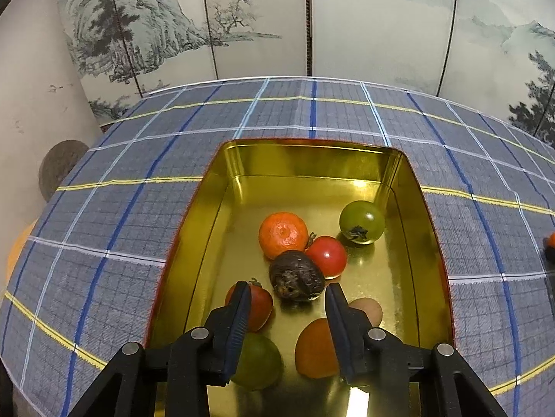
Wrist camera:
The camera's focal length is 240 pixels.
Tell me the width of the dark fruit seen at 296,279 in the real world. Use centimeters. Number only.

3.3

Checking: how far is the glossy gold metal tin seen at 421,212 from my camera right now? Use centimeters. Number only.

16.2

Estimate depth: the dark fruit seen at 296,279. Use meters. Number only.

0.144

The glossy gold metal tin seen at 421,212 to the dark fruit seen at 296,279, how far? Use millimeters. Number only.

109

